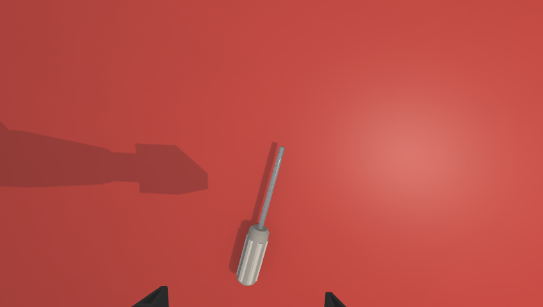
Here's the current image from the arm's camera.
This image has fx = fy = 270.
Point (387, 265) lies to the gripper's right.
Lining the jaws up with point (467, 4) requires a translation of 17.2 centimeters to the right and 17.0 centimeters up.
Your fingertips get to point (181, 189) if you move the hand 7.6 centimeters to the left, 0.7 centimeters up and 13.1 centimeters forward.
